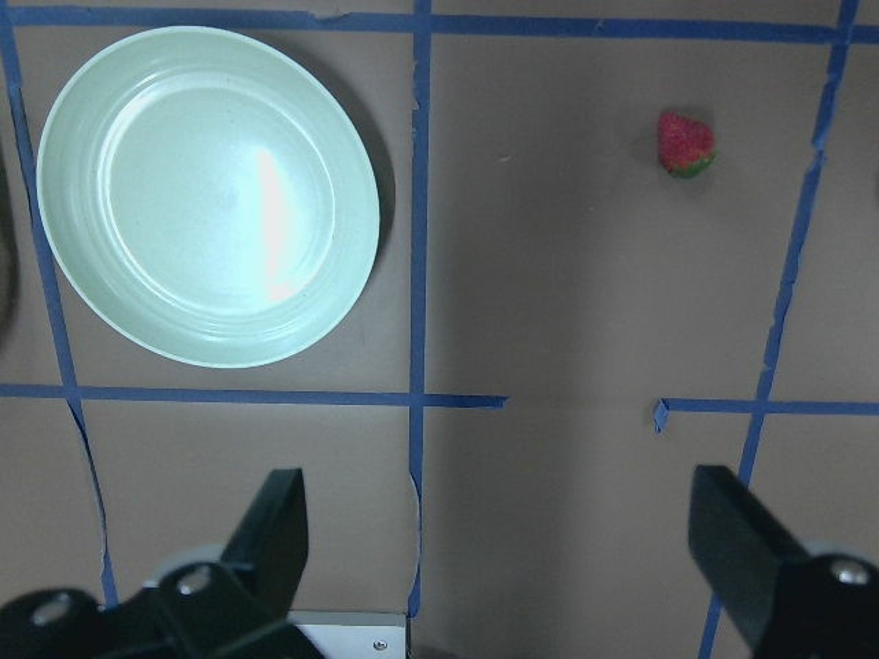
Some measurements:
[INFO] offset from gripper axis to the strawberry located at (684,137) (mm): right by 115; up by 101
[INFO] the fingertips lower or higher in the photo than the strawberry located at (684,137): lower
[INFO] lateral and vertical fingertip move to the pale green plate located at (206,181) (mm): left by 164; up by 77
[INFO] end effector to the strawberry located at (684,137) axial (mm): 230
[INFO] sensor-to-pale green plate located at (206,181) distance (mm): 387
